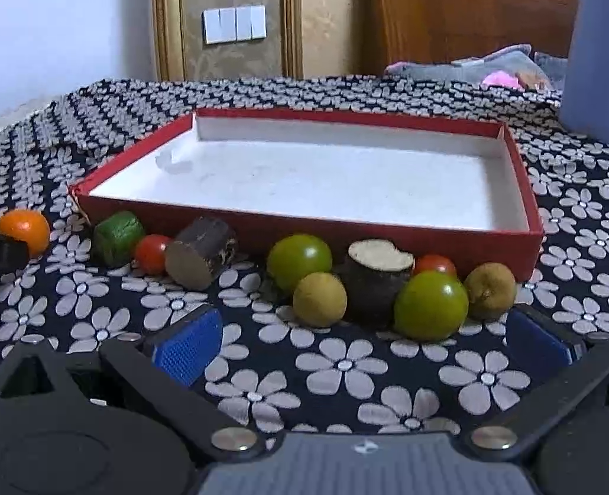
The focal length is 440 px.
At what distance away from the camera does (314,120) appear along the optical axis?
0.417 m

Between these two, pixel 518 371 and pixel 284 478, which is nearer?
pixel 284 478

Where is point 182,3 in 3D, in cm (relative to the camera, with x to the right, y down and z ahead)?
(-33.2, -60.7, 97.8)

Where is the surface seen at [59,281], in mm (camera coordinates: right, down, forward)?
(-149, 24, 238)

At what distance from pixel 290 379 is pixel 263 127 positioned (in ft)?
1.009

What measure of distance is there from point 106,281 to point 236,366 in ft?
0.340

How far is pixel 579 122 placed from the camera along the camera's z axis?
0.457 m

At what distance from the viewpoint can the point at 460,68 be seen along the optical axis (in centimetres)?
125.1

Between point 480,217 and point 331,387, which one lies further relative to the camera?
point 480,217

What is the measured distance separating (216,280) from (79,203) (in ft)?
0.431

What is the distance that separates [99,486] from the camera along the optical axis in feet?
0.157

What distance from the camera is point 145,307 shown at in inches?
8.83

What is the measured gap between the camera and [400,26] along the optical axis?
3.943ft

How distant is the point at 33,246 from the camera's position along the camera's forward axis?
0.910 feet

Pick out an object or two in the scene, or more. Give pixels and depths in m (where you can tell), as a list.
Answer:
- green fruit [430, 304]: 0.193 m
- mandarin [23, 230]
- yellow-brown fruit [319, 298]: 0.210 m
- dark cut stub [376, 280]: 0.211 m
- bed headboard [464, 5]: 1.303 m

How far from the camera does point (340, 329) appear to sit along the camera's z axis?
0.701 feet

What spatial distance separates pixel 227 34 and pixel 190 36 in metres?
0.101

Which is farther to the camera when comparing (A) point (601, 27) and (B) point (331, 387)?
(A) point (601, 27)
